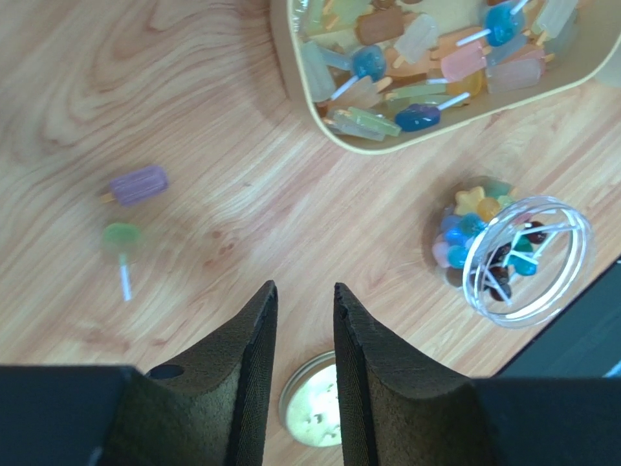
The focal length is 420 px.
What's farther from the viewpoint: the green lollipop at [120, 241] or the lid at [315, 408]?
Probably the lid.
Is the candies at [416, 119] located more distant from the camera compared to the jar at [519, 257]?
nope
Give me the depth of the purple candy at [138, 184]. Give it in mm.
It's 216 millimetres away.
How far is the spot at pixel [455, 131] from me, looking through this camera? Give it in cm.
It's 27.0 centimetres away.
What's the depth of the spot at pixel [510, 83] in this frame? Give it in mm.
241 millimetres, roughly.
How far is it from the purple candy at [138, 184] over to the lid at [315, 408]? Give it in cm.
Just about 19.9 centimetres.
